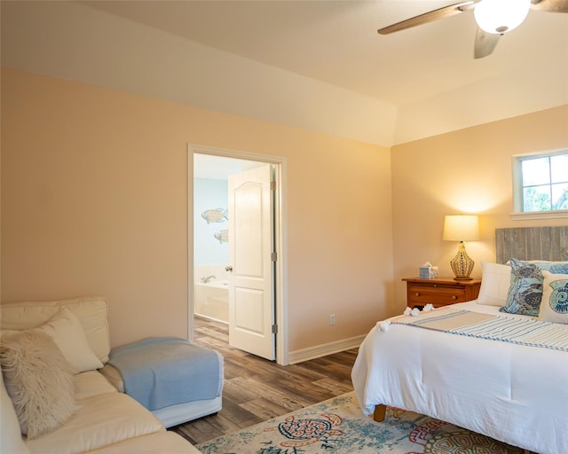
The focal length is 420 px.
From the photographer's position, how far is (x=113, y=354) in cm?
293

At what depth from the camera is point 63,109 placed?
2.96 m

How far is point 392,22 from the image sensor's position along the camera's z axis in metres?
2.96

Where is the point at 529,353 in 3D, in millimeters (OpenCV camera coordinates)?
(1251, 645, 2115)

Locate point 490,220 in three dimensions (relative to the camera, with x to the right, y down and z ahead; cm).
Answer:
(215, -7, 432)

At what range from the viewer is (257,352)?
4.47 m

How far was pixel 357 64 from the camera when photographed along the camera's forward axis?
144 inches

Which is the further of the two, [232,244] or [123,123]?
[232,244]

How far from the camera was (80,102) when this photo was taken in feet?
9.93

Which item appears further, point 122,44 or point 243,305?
point 243,305

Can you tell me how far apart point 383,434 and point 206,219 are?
622 cm

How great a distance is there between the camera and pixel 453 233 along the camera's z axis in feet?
13.9

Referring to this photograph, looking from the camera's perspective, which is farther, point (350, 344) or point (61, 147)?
point (350, 344)

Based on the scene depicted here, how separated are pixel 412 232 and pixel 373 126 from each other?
1368 mm

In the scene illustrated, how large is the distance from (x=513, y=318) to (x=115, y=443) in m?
2.58

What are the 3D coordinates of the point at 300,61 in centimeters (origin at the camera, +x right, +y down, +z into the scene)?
(14, -143, 360)

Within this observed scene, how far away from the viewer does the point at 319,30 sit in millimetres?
3049

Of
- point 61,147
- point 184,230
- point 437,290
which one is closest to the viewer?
point 61,147

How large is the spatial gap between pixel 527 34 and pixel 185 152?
9.29 feet

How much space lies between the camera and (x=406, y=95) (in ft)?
14.7

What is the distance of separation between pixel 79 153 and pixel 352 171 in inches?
116

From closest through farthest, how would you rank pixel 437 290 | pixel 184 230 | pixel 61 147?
pixel 61 147, pixel 184 230, pixel 437 290

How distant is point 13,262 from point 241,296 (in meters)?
2.43
